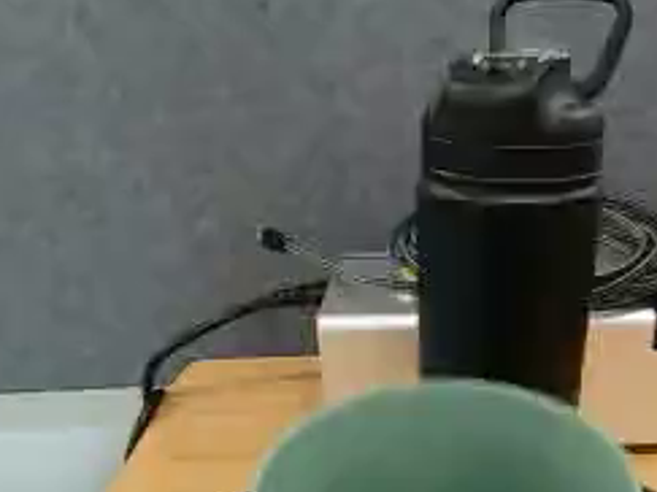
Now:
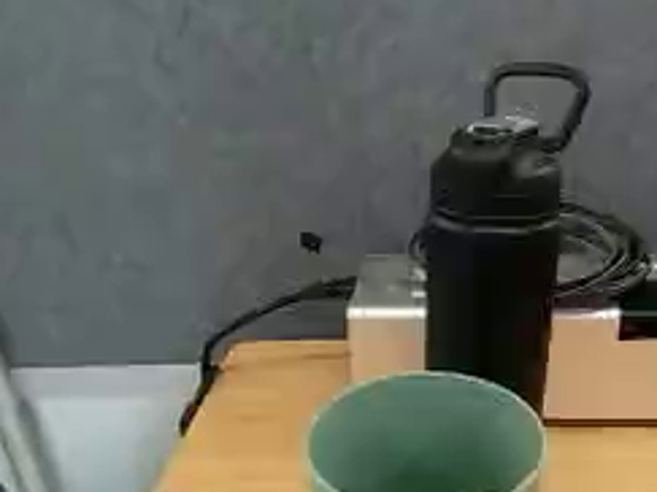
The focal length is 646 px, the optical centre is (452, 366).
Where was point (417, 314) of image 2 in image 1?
[406, 323]
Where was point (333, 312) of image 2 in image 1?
[301, 322]
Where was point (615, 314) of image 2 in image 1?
[649, 317]
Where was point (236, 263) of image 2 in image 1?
[187, 268]
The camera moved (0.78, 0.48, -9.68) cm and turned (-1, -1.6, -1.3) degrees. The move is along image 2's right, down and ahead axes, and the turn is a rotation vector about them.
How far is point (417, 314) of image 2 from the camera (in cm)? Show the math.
In image 1: (406, 323)
Lens distortion: small
Corrected for the turn = (406, 323) rotated by (1, 1.6, 1.3) degrees = (425, 311)
Shift in x = 425 - 417 = 8 px, too small to triangulate
Depth: about 48.4 cm
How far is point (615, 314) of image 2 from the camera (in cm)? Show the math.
In image 1: (649, 317)
Lens distortion: small
Corrected for the turn = (649, 317) rotated by (1, 1.6, 1.3) degrees = (670, 310)
Shift in x = 670 - 615 = 55 px
Pixels from centre = 670 - 452 = 218 px
Depth = (focal length * move right - pixels from centre * move ahead) / shift = (646 * 0.78 - 218 * (-9.68)) / 55 = (503.88 - (-2110.24)) / 55 = 2614.12 / 55 = 47.5 cm
